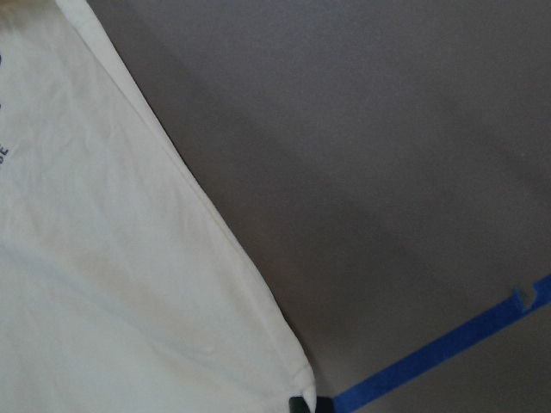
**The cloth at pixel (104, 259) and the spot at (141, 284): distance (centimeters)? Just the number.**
3.1

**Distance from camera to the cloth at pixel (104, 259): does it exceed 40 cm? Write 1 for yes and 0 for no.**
0

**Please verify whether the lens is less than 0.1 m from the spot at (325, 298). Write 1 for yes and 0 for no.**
0

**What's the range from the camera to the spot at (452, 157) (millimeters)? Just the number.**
196

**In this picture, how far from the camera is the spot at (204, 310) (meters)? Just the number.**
0.224

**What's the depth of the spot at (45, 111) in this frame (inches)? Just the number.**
10.8

